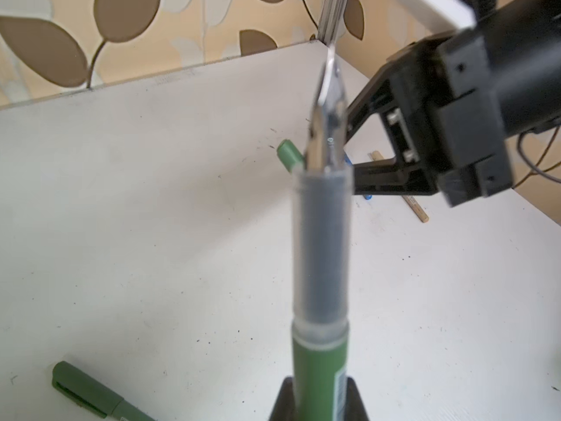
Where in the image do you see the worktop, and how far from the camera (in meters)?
(82, 238), 0.330 meters

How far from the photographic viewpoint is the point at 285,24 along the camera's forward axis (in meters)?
0.654

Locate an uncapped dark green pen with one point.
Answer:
(321, 257)

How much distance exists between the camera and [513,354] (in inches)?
11.85

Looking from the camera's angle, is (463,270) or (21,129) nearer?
(463,270)

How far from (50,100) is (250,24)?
358 mm

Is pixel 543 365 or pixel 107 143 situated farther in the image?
pixel 107 143

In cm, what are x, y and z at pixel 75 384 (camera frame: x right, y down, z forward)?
(-15.6, 12.8, 24.4)

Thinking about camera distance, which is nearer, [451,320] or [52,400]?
[52,400]

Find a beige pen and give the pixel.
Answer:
(415, 204)

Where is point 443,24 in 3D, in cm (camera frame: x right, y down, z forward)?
(7.8, -8.2, 13.4)

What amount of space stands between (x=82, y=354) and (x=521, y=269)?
528mm

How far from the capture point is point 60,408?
242 millimetres

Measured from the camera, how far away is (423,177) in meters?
0.150

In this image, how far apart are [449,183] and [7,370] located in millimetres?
344

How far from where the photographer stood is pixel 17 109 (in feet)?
1.391

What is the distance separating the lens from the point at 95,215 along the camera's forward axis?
348 millimetres

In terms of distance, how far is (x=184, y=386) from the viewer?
257 mm

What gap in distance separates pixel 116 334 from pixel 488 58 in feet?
1.080

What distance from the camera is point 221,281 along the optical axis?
1.040ft
